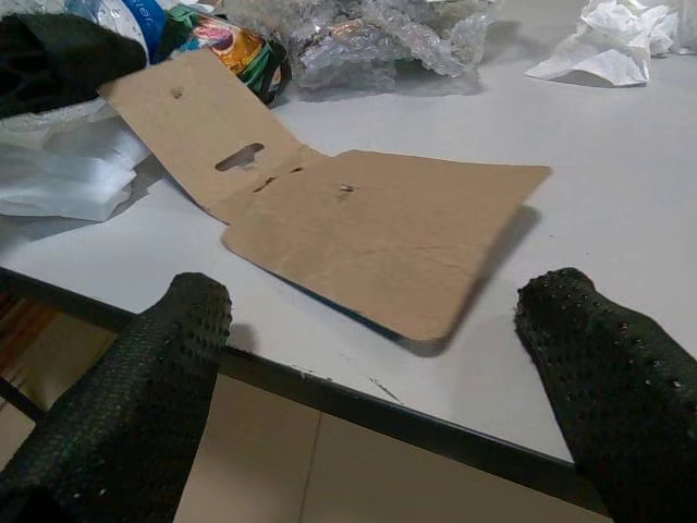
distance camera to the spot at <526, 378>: 3.6 inches
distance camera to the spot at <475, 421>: 3.4 inches
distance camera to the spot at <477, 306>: 4.1 inches
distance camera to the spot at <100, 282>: 5.0 inches
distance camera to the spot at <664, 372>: 2.4 inches
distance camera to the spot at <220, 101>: 6.8 inches
